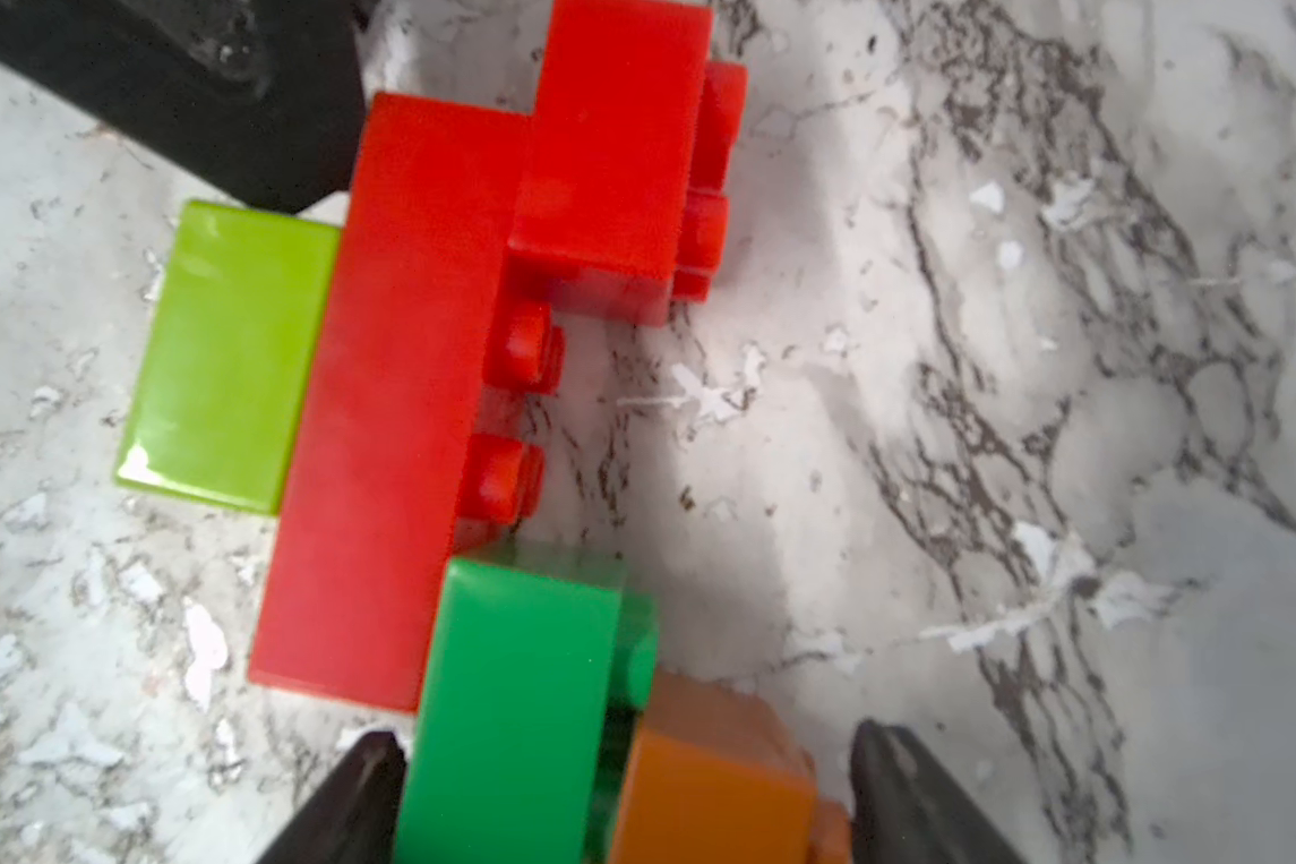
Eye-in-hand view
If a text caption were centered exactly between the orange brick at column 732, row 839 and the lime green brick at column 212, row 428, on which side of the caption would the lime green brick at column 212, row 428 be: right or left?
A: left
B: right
A
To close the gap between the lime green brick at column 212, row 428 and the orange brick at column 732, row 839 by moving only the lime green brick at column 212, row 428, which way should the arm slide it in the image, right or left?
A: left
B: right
B
